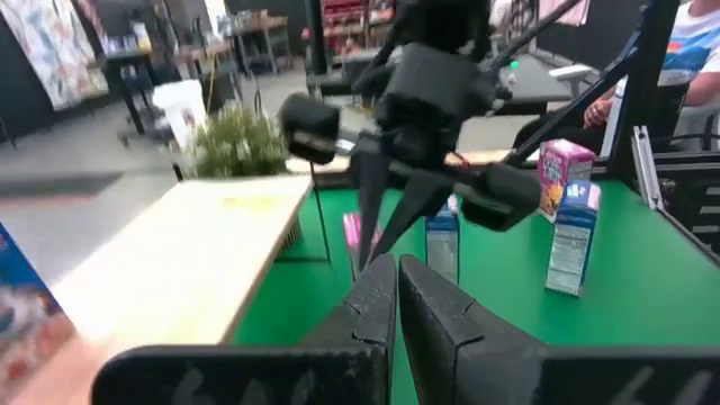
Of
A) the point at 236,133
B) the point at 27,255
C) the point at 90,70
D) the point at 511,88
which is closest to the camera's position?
the point at 236,133

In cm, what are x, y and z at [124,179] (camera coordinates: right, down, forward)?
(-201.2, -22.3, 304.5)

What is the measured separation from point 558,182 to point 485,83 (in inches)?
16.23

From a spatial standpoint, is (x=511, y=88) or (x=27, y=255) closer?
(x=511, y=88)

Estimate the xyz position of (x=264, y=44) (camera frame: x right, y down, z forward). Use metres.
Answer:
(-1.344, -2.210, 4.965)

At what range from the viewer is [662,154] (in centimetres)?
72.0

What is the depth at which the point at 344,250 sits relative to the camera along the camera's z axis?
58.7 centimetres

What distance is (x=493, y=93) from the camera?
0.696ft

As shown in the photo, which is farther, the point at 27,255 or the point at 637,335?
the point at 27,255

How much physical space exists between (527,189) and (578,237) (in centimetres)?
22.1

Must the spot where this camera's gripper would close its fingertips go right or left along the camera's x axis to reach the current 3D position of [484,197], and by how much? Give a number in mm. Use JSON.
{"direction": "right", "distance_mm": 75}

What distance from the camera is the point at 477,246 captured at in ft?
1.82

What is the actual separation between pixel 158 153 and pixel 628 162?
150.25 inches

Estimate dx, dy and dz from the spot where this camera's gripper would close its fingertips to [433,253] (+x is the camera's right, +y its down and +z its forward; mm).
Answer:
(76, 40, 338)

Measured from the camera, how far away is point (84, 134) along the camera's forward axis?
4368mm

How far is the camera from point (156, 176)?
9.908ft

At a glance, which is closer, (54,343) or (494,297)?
(54,343)

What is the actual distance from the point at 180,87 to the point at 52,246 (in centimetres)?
181.1

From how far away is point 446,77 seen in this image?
8.25 inches

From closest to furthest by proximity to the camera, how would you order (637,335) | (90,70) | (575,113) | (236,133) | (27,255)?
(637,335) → (236,133) → (575,113) → (27,255) → (90,70)

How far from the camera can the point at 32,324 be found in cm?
25.1

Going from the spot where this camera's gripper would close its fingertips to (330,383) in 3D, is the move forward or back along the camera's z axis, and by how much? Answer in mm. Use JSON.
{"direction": "back", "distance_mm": 74}

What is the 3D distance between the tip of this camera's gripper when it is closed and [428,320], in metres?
0.04

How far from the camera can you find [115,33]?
3.41 m

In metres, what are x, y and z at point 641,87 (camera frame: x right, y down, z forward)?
(0.468, -0.199, 0.606)

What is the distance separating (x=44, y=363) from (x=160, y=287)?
9.0 centimetres

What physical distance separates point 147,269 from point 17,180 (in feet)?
13.61
